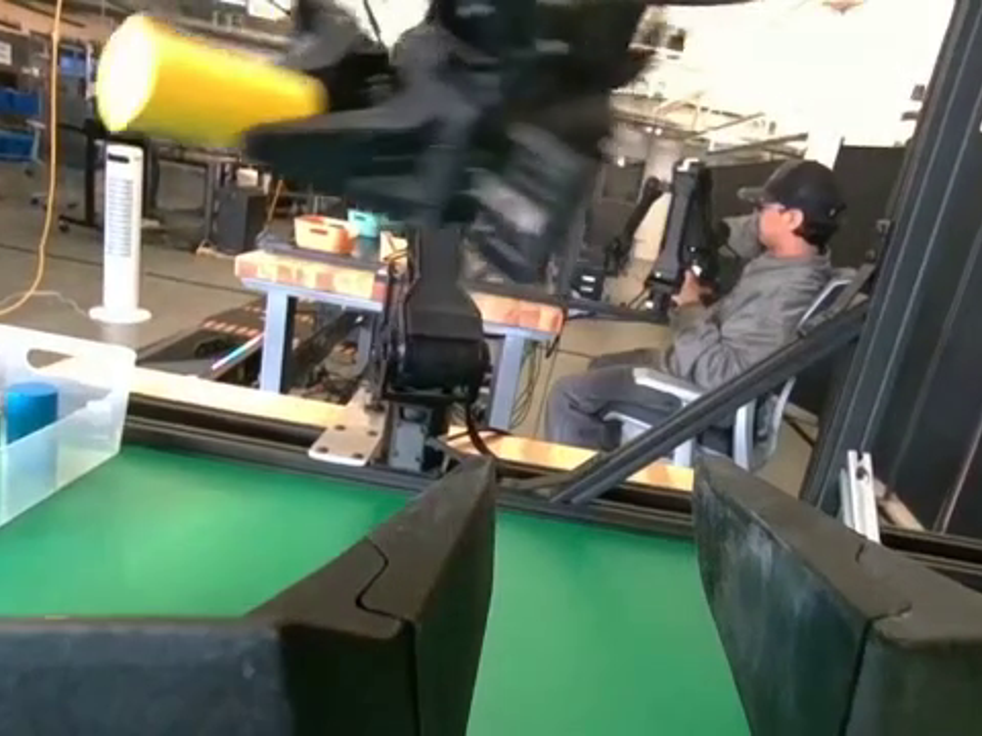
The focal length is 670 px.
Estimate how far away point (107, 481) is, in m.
0.49
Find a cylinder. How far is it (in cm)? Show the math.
Pixel: (189, 90)
Endpoints: (191, 142), (225, 50)
Apparent span = sqrt((225 - 191)**2 + (142 - 50)**2) = 98 px
True span ~ 3.3 cm
Distance = focal length * true span / apparent span = 670 * 3.3 / 98 = 22.6 cm
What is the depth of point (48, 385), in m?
0.48
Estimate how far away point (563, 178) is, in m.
0.25
